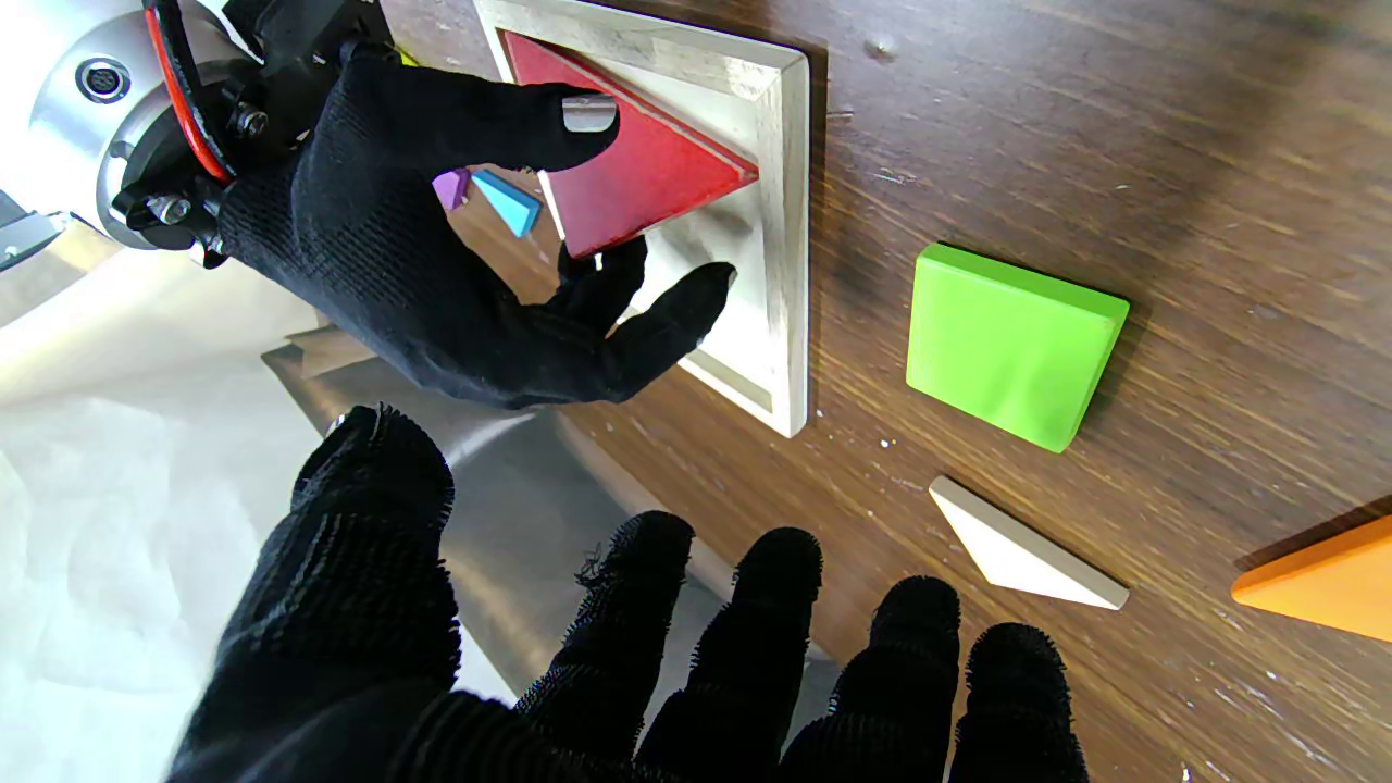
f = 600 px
Q: Can I get the width of the green square? (in cm) Roughly is fine.
A: ~5 centimetres
